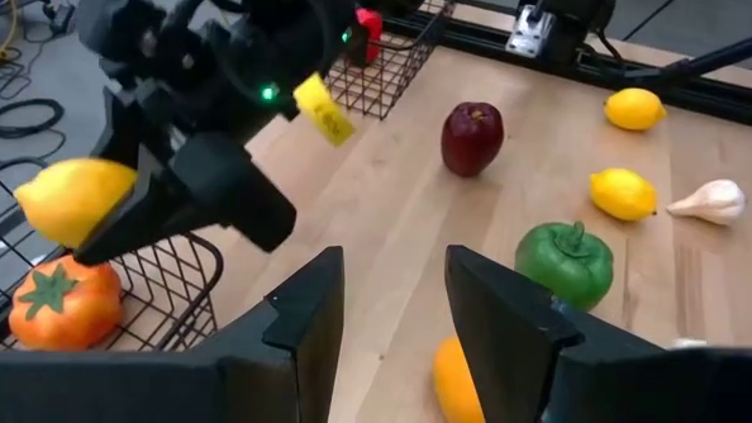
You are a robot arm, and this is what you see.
Would shifting the gripper to the left, as the camera sees it, shrink its sideways misalignment with the lemon near 74,198?
yes
If a depth cutoff kept only the closer of the lemon near 74,198 and the orange tomato near 58,304, would the lemon near 74,198 be kept?
yes
